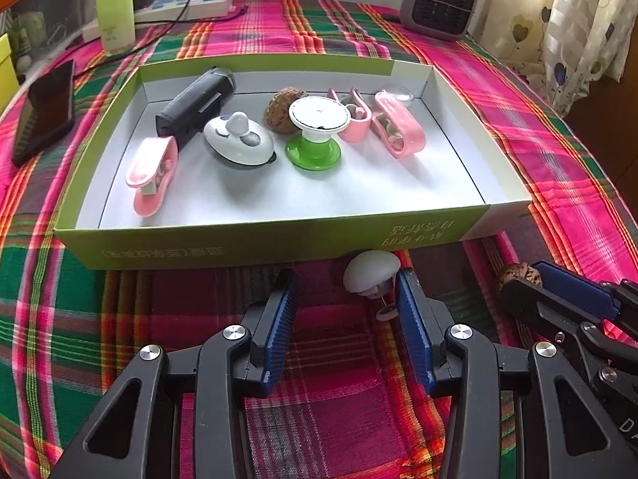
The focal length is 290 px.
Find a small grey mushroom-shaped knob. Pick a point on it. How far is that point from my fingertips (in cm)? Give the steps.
Where the fingertips would meet: pixel (345, 277), depth: about 13.1 cm
Small grey mushroom-shaped knob: pixel (368, 276), depth: about 11.5 cm
Ahead = object depth - fingertip depth = 11.5 - 13.1 = -1.6 cm
Right of the fingertips: about 0.9 cm
Down from the fingertips: about -0.4 cm
Total distance = sqrt(ahead^2 + right^2 + down^2) = sqrt((-1.6)^2 + 0.9^2 + (-0.4)^2) = 1.9 cm
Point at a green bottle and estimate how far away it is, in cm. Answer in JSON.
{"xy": [124, 28], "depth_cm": 22.3}
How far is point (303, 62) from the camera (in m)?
0.20
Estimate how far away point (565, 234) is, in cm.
18.0
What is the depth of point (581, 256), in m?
0.17
